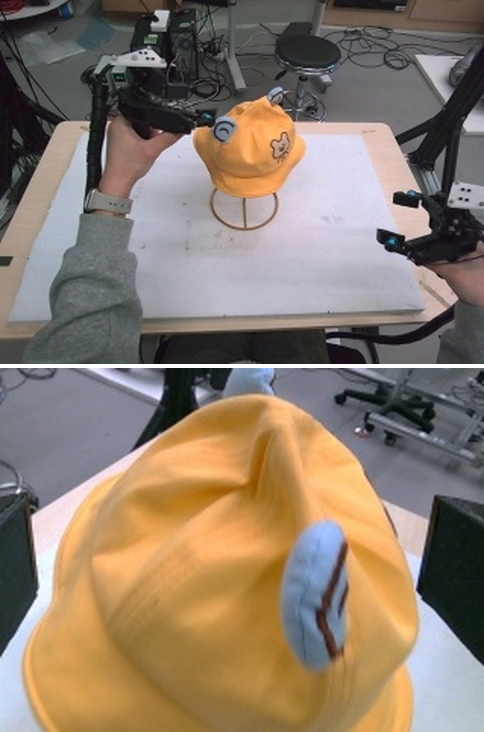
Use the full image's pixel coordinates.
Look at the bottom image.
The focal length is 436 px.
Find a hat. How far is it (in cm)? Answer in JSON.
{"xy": [201, 583], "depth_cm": 16.3}
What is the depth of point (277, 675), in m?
0.151
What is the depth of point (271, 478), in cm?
17.3
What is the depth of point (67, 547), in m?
0.242
